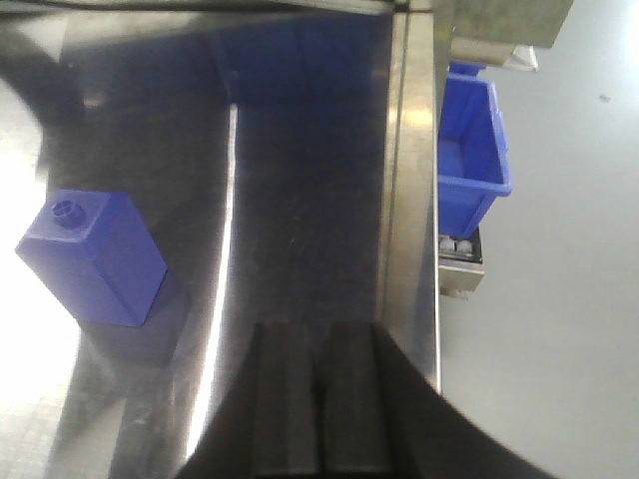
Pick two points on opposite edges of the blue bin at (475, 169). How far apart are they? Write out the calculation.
Actual size ~ 31.0 cm
Edges: (475, 78), (475, 229)
Apparent size = 229 - 78 = 151 px
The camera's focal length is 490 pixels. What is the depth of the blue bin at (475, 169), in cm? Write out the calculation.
Distance = focal length * actual size / apparent size = 490 * 31.0 / 151 = 100.6 cm
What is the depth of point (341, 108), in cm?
40.6
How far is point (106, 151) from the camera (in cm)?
39.2
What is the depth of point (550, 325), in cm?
95.5
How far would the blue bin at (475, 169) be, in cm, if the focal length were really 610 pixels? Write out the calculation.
Distance = focal length * actual size / apparent size = 610 * 31.0 / 151 = 125.2 cm
